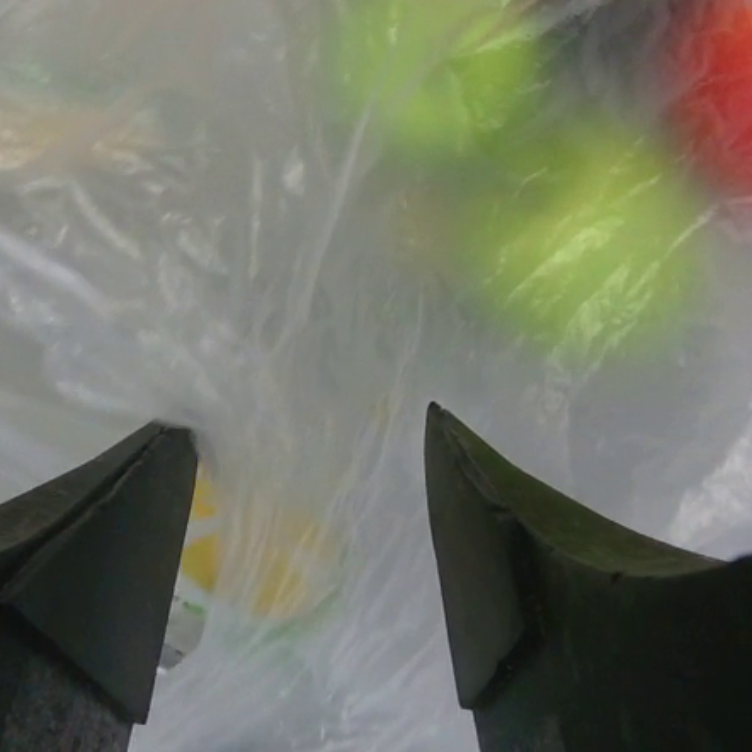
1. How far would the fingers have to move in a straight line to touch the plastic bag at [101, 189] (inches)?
Distance is 5.7in.
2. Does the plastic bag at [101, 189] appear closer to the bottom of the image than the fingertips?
No.
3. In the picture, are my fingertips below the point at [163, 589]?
No.
